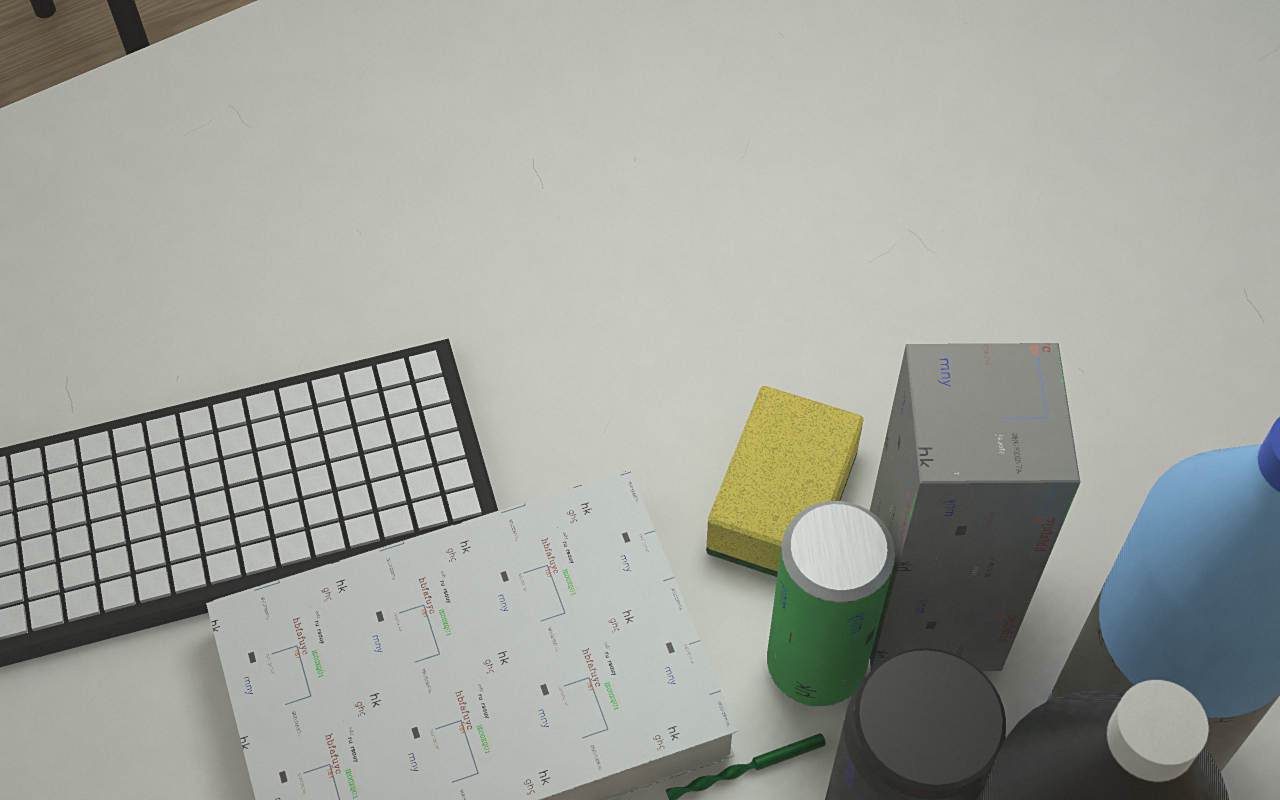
Compared with the sponge at pixel (780, 475), is the jar at pixel (919, 731) farther from the camera?
no
The sponge at pixel (780, 475) and the jar at pixel (919, 731): distance? Round it.
Roughly 22 centimetres in a straight line.
dist the can at pixel (828, 601) to the surface at (822, 330)? Round it.
I'd say 27 centimetres.
What's the camera's distance to the can at pixel (828, 601)? Round it.
Around 81 centimetres.
Give the 3D distance separating the surface at (283, 725) and the surface at (816, 454). Round it.
It's about 31 centimetres.
How far off is the surface at (46, 95) from whoever took this picture? Round it.
That's 115 centimetres.
Estimate depth: the surface at (615, 312). Round it.
Roughly 106 centimetres from the viewpoint.
